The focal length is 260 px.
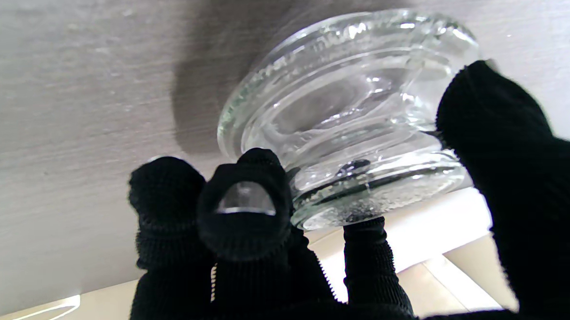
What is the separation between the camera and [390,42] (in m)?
0.07

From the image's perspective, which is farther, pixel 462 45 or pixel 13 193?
pixel 13 193

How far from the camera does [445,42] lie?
0.261 ft

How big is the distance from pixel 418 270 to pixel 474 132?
0.32 m

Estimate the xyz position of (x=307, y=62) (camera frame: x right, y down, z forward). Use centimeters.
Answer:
(0.7, -2.8, 7.7)

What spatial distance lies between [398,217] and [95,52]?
36.2cm

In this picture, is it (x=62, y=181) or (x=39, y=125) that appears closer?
(x=39, y=125)

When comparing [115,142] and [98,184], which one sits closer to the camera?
[115,142]

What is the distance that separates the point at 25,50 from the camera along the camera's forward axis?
6.3cm

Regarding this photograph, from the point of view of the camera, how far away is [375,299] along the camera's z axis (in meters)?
0.11

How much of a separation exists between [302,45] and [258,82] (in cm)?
1.7

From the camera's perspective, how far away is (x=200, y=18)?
0.07 metres

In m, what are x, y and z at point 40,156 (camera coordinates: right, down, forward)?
(-0.089, -0.001, 0.096)

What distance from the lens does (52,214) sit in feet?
0.44

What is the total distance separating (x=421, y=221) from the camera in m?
0.35

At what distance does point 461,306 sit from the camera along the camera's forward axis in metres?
0.30

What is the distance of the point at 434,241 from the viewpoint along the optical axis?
1.088 ft

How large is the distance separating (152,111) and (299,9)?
59 mm

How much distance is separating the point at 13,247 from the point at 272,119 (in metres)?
0.18

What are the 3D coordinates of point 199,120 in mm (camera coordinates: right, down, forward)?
(-33, -15, 102)

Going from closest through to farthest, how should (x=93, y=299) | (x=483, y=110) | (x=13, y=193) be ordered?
(x=483, y=110)
(x=13, y=193)
(x=93, y=299)

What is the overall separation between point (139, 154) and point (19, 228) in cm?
9.0

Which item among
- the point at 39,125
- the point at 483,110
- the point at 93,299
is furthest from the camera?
the point at 93,299
